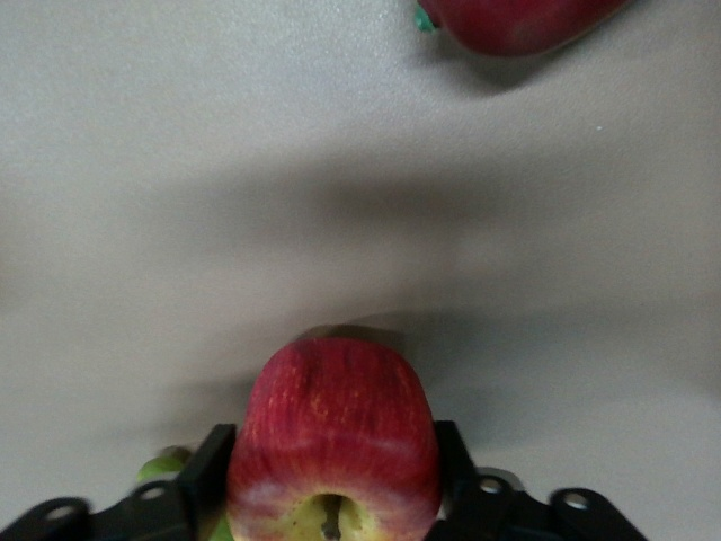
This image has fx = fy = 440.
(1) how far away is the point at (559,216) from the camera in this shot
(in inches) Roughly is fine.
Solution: 6 in.
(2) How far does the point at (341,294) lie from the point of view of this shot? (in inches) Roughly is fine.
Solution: 6 in.
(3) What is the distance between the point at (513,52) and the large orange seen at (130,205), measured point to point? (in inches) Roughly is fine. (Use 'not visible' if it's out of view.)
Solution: not visible
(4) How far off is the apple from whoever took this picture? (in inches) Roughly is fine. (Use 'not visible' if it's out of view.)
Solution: 5 in.
